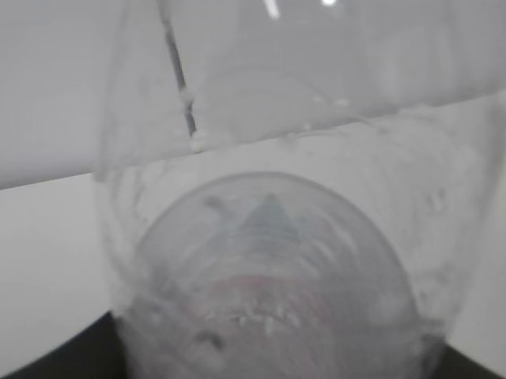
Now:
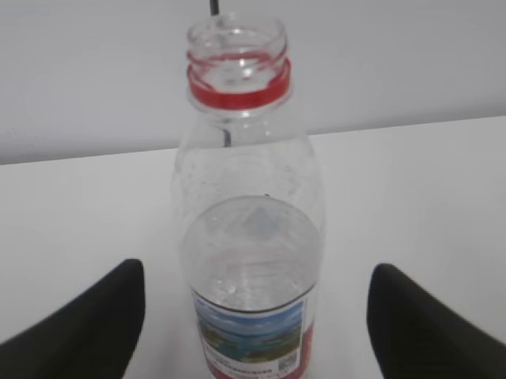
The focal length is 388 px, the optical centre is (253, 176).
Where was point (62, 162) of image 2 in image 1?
[15, 190]
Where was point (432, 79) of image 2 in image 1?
[409, 64]
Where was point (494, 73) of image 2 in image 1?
[475, 52]
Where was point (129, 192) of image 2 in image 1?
[85, 213]
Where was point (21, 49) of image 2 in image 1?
out of view
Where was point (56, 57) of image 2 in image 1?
out of view
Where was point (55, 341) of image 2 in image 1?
on the gripper
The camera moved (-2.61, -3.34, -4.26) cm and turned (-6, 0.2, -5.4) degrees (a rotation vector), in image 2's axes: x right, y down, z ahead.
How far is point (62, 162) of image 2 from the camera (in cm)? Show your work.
Same point in image 1: (15, 190)
Lens distortion: small
With the camera's turn undone = (15, 190) rotated by (6, -0.2, 5.4) degrees = (14, 127)
Disparity in x = 14 - 62 = -48 px
Pixels from centre = 14 - 253 = -239 px
Depth = (focal length * move right - pixels from centre * move ahead) / disparity = (388 * (-2.61) - (-239) * (-4.26)) / (-48) = (-1012.68 - 1018.14) / (-48) = -2030.82 / (-48) = 42.3 cm
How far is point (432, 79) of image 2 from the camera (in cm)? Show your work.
Same point in image 1: (409, 64)
Lens distortion: small
With the camera's turn undone = (409, 64) rotated by (6, -0.2, 5.4) degrees = (425, 35)
Disparity in y = 35 - 79 = -44 px
Pixels from centre = 35 - 176 = -141 px
Depth = (focal length * move down - pixels from centre * move ahead) / disparity = (388 * (-3.34) - (-141) * (-4.26)) / (-44) = (-1295.92 - 600.66) / (-44) = -1896.58 / (-44) = 43.1 cm
